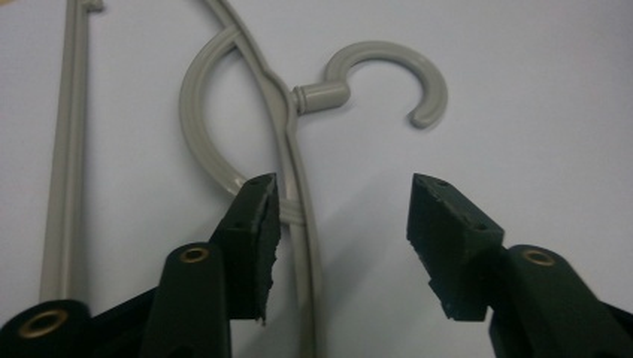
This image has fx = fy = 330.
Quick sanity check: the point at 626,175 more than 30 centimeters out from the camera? No.
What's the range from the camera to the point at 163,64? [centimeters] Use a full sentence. Measured from the camera, the point at 163,64 is 18.4 centimeters away.
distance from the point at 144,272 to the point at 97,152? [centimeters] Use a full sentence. Measured point to point, the point at 144,272 and the point at 97,152 are 6.6 centimeters apart.
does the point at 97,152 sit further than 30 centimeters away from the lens No.
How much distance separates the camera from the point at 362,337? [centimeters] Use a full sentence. From the viewpoint of this photo, the point at 362,337 is 11.9 centimeters away.
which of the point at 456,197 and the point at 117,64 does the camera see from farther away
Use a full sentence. Ranking the point at 456,197 and the point at 117,64 by depth, the farther comes out as the point at 117,64.
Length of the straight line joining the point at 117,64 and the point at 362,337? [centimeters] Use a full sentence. The distance separating the point at 117,64 and the point at 362,337 is roughly 19.0 centimeters.
